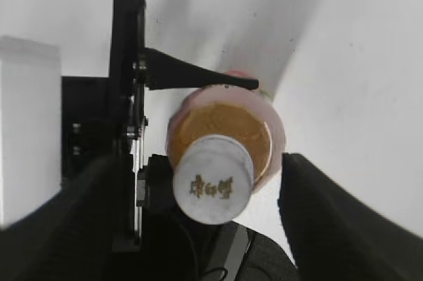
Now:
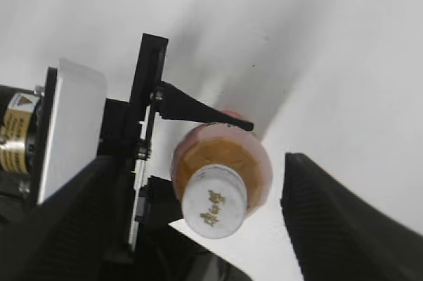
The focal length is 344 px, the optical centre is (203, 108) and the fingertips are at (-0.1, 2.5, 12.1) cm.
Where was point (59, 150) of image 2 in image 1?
[12, 146]
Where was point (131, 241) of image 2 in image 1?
[136, 227]
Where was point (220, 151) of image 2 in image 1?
[218, 117]
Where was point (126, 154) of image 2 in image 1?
[112, 135]
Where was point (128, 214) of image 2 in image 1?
[129, 200]
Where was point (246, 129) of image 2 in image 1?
[249, 88]
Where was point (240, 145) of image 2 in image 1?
[241, 108]
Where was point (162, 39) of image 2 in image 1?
out of view
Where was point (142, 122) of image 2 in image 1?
[130, 97]
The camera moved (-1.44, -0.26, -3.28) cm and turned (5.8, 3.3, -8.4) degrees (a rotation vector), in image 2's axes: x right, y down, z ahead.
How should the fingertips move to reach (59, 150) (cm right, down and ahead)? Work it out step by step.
Same point in image 1: (12, 146)
Lens distortion: small
Corrected for the turn = (12, 146) rotated by (-5.8, -3.3, 8.4) degrees = (-24, 152)
Shift in x = -24 − 59 = -83 px
Pixels from centre = -24 − 203 = -227 px
Depth = (focal length × move right − pixels from centre × move ahead) ÷ shift = (344 × (-1.44) − (-227) × (-3.28)) ÷ (-83) = (-495.36 − 744.56) ÷ (-83) = -1239.92 ÷ (-83) = 14.9 cm
Right of the camera = (x − centre x) × depth ÷ focal length = (59 − 203) × 14.9 ÷ 344 = -6.2 cm
Down from the camera = (y − centre y) × depth ÷ focal length = (150 − 108) × 14.9 ÷ 344 = 1.8 cm
From the fingertips = (right, down, depth) − fingertips = (-6.2, 1.8, 14.9) − (-0.1, 2.5, 12.1) = (-6.1, -0.7, 2.8) cm
Between the fingers? no
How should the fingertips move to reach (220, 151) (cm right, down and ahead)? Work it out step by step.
Same point in image 1: (218, 117)
Lens distortion: small
Corrected for the turn = (218, 117) rotated by (-5.8, -3.3, 8.4) degrees = (194, 153)
Shift in x = 194 − 220 = -26 px
Pixels from centre = 194 − 203 = -9 px
Depth = (focal length × move right − pixels from centre × move ahead) ÷ shift = (344 × (-1.44) − (-9) × (-3.28)) ÷ (-26) = (-495.36 − 29.52) ÷ (-26) = -524.88 ÷ (-26) = 20.2 cm
Right of the camera = (x − centre x) × depth ÷ focal length = (220 − 203) × 20.2 ÷ 344 = 1.0 cm
Down from the camera = (y − centre y) × depth ÷ focal length = (151 − 108) × 20.2 ÷ 344 = 2.5 cm
From the fingertips = (right, down, depth) − fingertips = (1.0, 2.5, 20.2) − (-0.1, 2.5, 12.1) = (1.1, 0.0, 8.1) cm
Between the fingers? no
